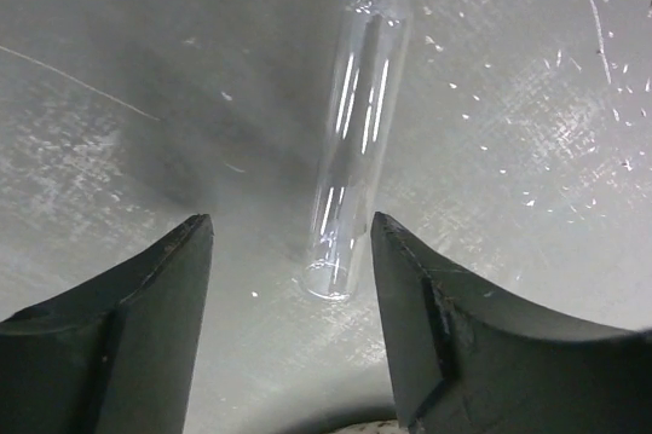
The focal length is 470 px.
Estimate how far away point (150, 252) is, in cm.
11.0
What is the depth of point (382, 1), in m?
0.135
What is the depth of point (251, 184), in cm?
15.5
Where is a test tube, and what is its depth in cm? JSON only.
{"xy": [375, 15], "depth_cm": 13.7}
